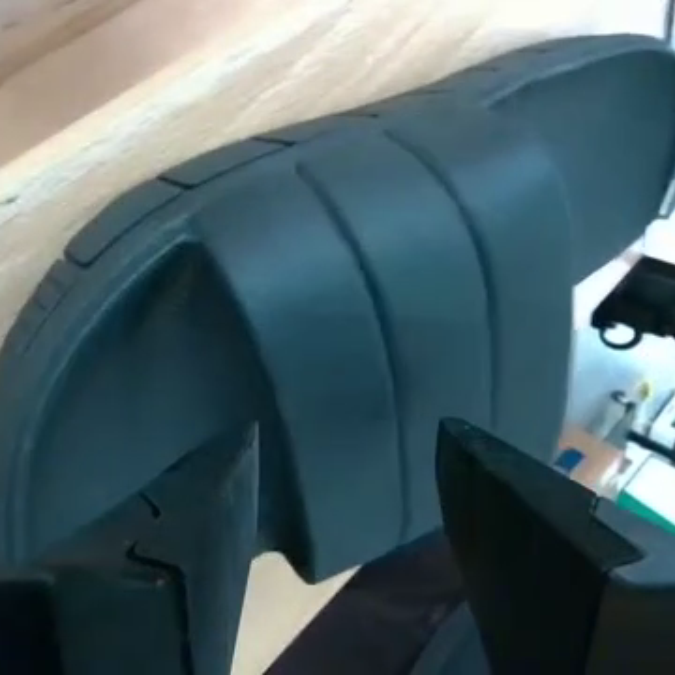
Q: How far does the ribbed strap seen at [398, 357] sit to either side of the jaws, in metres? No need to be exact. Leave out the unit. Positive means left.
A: -0.01
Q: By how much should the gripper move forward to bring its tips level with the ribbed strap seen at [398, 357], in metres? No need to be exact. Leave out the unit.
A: 0.03
